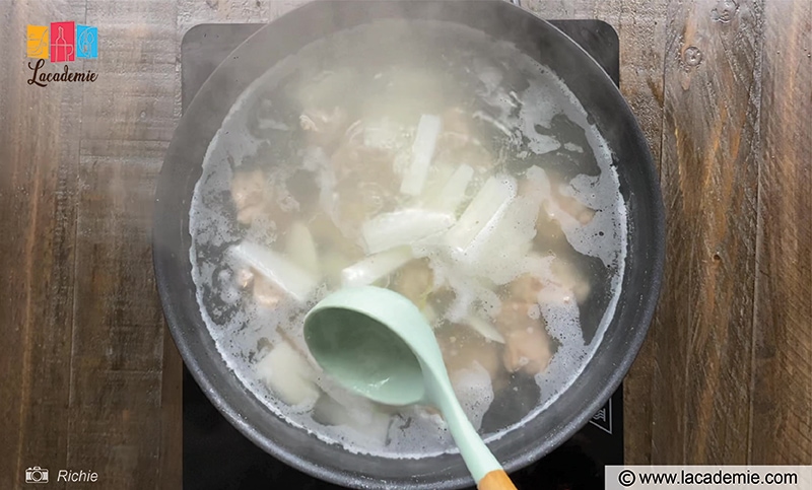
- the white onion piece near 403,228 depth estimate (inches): 18.8
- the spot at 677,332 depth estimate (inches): 20.2
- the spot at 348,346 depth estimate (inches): 17.9
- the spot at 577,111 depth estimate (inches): 18.7
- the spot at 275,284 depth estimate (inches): 18.9
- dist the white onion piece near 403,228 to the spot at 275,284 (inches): 3.1
